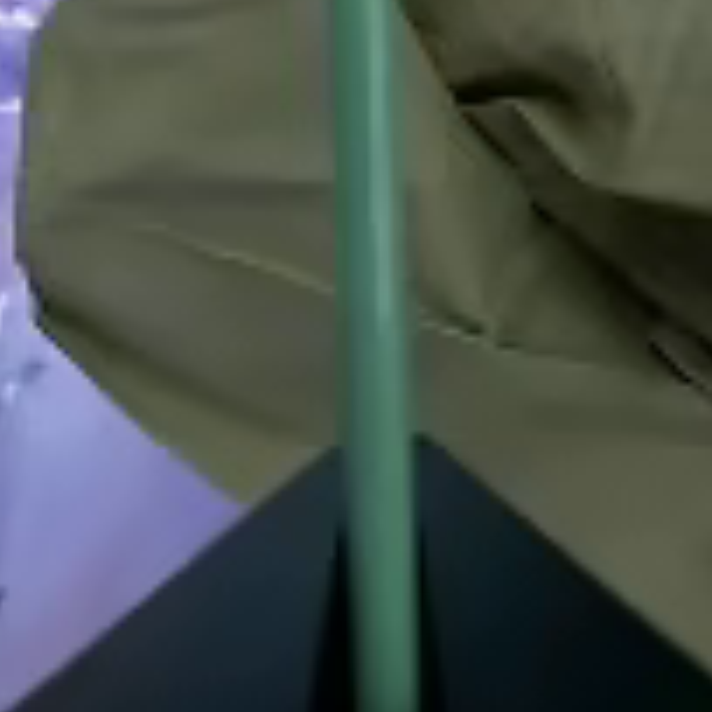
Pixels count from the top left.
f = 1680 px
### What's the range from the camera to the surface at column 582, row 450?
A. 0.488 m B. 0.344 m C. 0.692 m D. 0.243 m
A. 0.488 m

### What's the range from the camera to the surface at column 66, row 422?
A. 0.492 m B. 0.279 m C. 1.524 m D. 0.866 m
A. 0.492 m

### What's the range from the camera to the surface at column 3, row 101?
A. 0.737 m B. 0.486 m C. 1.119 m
B. 0.486 m

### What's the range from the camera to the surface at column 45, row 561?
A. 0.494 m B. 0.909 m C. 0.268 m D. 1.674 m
A. 0.494 m

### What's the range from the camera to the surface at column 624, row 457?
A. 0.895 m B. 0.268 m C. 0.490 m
C. 0.490 m

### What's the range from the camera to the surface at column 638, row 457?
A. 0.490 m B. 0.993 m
A. 0.490 m

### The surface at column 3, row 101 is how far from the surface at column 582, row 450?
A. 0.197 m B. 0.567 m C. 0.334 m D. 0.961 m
A. 0.197 m

